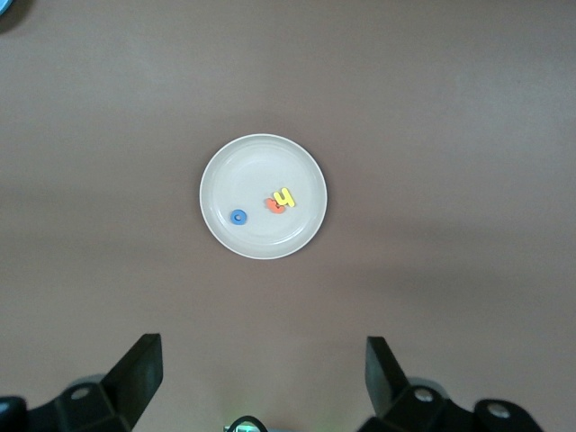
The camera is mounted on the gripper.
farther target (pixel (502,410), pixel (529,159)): pixel (529,159)
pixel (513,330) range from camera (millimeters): 608
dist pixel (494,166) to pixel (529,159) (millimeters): 54
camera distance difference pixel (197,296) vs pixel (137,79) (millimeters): 85
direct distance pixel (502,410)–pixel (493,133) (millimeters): 538
